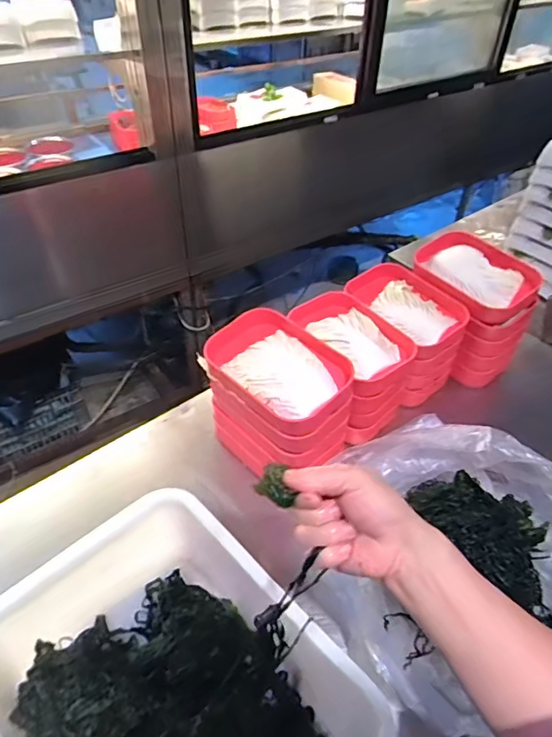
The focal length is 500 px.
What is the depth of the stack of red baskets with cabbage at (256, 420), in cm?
67.9
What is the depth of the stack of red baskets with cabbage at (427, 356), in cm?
80.9
